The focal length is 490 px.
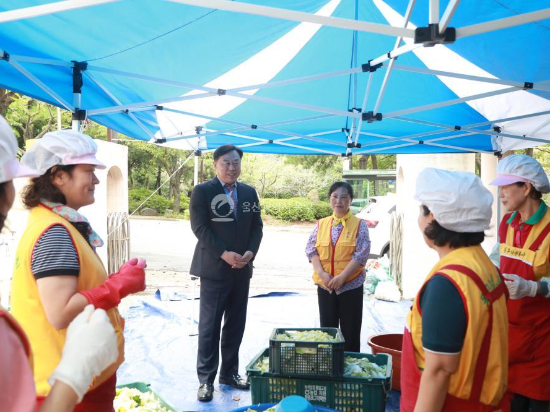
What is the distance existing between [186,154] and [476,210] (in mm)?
27178

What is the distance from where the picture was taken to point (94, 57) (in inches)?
137

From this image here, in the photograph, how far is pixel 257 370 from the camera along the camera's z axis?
3.45 meters

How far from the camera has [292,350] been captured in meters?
3.39

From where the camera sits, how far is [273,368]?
11.2 ft

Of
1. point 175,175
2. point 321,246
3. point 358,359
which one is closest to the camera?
point 358,359

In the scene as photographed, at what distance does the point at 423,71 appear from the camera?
3.49 metres

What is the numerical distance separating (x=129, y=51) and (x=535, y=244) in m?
2.96

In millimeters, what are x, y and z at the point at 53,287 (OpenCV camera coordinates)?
(-729, 268, 1581)

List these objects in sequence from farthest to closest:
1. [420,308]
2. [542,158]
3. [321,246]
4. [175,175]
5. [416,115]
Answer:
[175,175] → [542,158] → [416,115] → [321,246] → [420,308]

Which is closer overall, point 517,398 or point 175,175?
point 517,398

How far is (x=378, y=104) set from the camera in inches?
161

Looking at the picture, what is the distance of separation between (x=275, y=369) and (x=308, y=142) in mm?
3697

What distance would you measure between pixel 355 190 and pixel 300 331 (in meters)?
13.7

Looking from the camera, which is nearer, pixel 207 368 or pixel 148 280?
pixel 207 368

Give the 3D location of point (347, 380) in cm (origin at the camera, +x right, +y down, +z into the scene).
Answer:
(50, 121, 337)

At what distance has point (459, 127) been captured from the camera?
5132mm

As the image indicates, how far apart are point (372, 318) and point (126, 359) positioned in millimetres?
3327

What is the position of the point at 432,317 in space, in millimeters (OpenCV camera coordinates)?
(496, 351, 1546)

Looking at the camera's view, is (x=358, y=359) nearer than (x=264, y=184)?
Yes

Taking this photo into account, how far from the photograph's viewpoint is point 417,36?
241cm

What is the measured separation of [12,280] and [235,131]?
3981 millimetres

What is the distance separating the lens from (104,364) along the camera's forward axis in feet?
3.31
